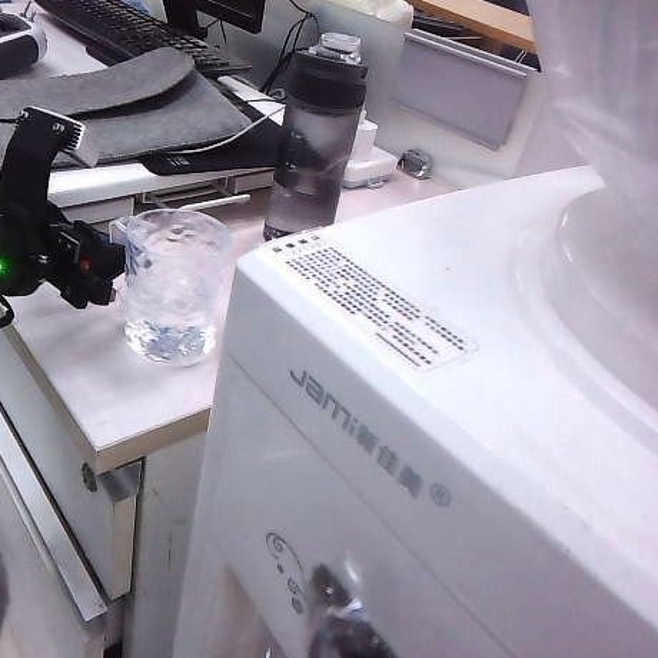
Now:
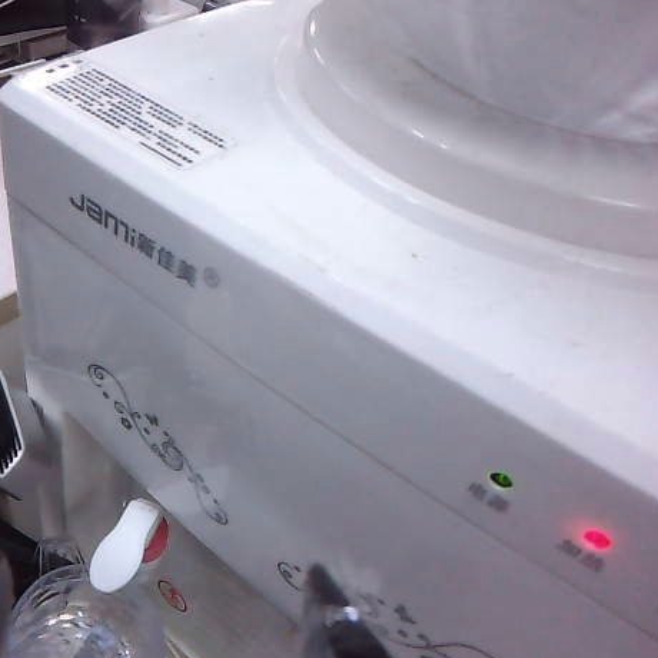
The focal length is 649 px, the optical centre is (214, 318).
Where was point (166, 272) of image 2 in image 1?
[385, 473]
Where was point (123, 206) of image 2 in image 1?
[351, 396]
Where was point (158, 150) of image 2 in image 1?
[394, 345]
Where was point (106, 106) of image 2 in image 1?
[342, 289]
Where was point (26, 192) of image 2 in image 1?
[244, 352]
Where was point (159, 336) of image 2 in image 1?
[360, 533]
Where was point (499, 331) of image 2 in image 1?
out of view
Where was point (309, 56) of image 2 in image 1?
[563, 263]
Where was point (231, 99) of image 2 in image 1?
[470, 295]
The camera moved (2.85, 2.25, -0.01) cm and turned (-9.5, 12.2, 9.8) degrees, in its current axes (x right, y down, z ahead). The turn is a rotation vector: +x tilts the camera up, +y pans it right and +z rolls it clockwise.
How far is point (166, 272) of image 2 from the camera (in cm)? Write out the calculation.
Same point in image 1: (385, 473)
Lens distortion: small
Without the rotation = (385, 473) rotated by (9.5, -12.2, -9.8) degrees = (255, 341)
Shift in x = 255 - 166 = 89 px
Pixels from centre = 255 - 214 = 41 px
Depth = (focal length · move right - pixels from centre · move ahead) / shift = (649 · 2.85 - 41 · (-0.01)) / 89 = (1849.65 - (-0.41)) / 89 = 1850.06 / 89 = 20.8 cm
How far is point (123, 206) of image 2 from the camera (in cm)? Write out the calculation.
Same point in image 1: (351, 396)
Lens distortion: small
Without the rotation = (351, 396) rotated by (9.5, -12.2, -9.8) degrees = (213, 275)
Shift in x = 213 - 123 = 90 px
Pixels from centre = 213 - 214 = -1 px
Depth = (focal length · move right - pixels from centre · move ahead) / shift = (649 · 2.85 - (-1) · (-0.01)) / 90 = (1849.65 - 0.01) / 90 = 1849.64 / 90 = 20.6 cm
